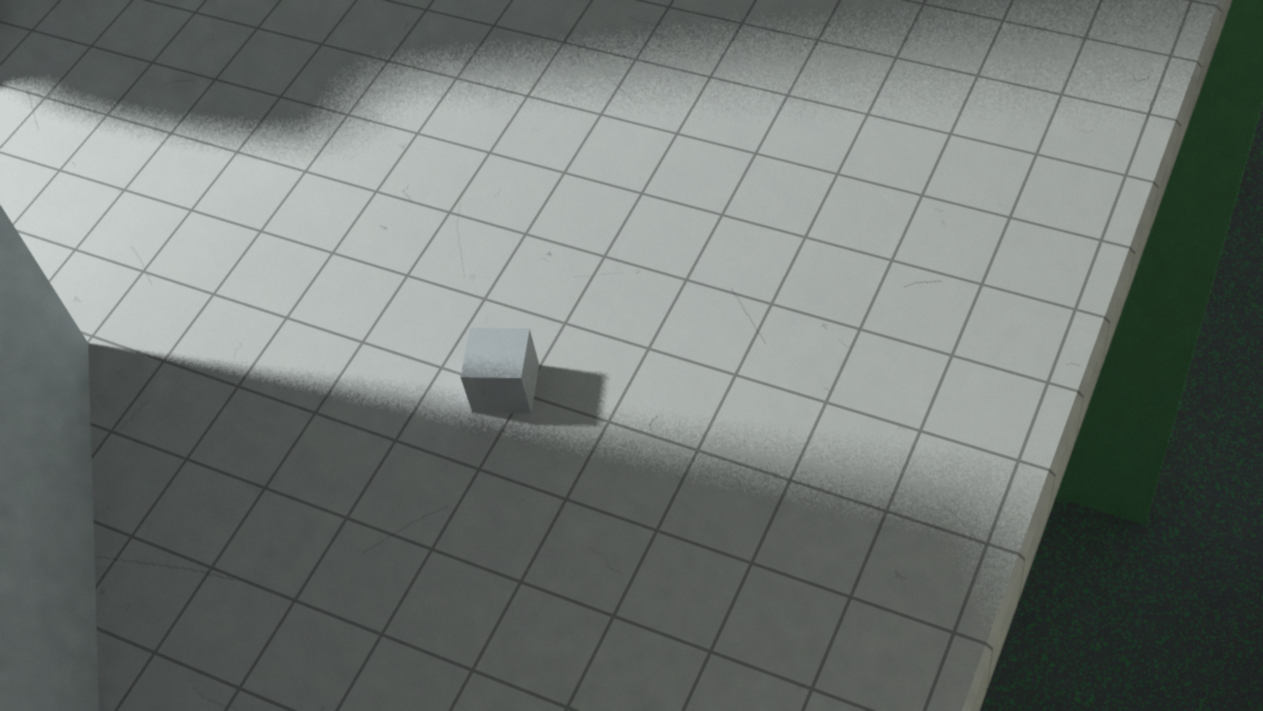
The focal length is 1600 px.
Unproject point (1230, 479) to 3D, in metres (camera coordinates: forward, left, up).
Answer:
(1.527, -0.570, -0.118)

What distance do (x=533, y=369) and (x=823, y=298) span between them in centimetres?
9.5

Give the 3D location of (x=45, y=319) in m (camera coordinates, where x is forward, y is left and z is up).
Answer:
(0.493, 0.180, 0.011)

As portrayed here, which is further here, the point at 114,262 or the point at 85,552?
the point at 114,262

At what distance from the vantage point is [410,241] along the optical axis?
54.3 cm

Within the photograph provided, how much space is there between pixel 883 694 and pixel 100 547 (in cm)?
23.6

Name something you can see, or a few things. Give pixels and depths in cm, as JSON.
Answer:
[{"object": "cube", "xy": [500, 370], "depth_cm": 48.2}]

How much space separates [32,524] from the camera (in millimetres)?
435

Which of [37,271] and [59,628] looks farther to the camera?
[37,271]

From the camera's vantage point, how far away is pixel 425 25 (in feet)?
1.996

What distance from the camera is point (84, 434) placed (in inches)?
19.78

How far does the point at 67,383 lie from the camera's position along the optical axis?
0.498 m

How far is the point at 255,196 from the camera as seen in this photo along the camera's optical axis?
56.4 cm

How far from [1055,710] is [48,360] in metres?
1.119

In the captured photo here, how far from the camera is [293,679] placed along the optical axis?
0.449 m

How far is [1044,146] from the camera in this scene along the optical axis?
0.536 metres

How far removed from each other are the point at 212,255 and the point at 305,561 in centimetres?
13.2

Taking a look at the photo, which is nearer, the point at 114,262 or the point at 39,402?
the point at 39,402
